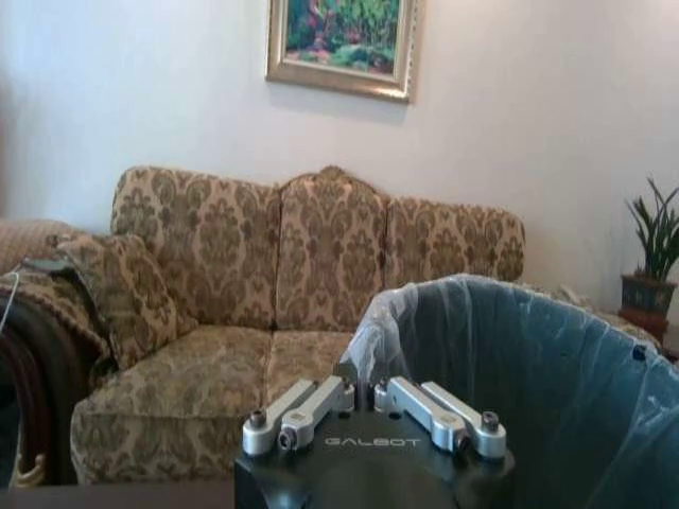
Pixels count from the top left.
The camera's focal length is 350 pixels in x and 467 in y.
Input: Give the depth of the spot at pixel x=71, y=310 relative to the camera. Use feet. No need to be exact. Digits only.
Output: 4
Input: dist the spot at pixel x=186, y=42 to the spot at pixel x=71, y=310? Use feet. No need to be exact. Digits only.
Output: 4
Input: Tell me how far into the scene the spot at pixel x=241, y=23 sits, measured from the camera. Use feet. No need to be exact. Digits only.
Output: 6
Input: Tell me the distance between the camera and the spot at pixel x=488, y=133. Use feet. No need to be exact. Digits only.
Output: 7
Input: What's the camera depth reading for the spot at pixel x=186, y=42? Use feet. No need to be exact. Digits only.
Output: 6
